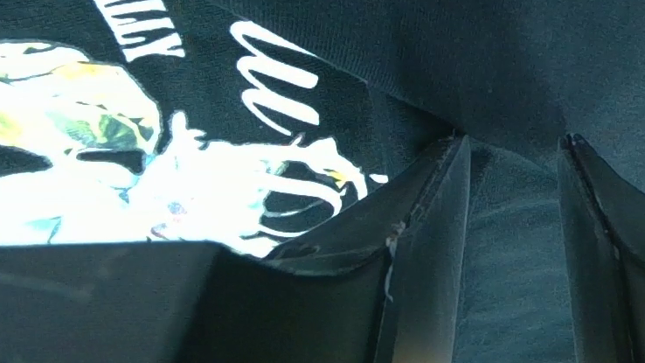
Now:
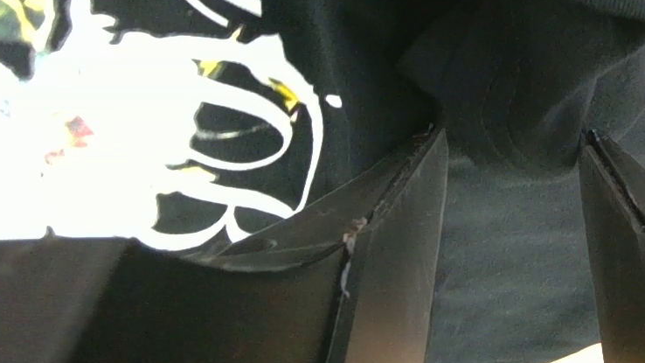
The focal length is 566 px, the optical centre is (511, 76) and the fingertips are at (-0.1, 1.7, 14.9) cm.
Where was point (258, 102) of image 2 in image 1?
[314, 187]
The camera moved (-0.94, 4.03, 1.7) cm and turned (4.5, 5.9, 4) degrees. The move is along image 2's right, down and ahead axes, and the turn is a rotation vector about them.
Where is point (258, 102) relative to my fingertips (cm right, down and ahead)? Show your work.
In image 1: (314, 187)
Lens distortion: small
Without the rotation = (314, 187) rotated by (-4.5, -5.9, -4) degrees = (252, 256)
Disparity in y = 256 - 102 = 154 px
Pixels from centre = 256 - 76 = 180 px
Depth = (focal length * move down - pixels from centre * move ahead) / disparity = (566 * 4.03 - 180 * 1.7) / 154 = (2280.98 - 306) / 154 = 1974.98 / 154 = 12.8 cm
Right of the camera = (x - centre x) * depth / focal length = (258 - 511) * 12.8 / 566 = -5.7 cm
Down from the camera = (y - centre y) * depth / focal length = (102 - 76) * 12.8 / 566 = 0.6 cm
From the fingertips = (right, down, depth) - fingertips = (-5.7, 0.6, 12.8) - (-0.1, 1.7, 14.9) = (-5.6, -1.1, -2.1) cm
Would the fingertips close on that exact spot? no
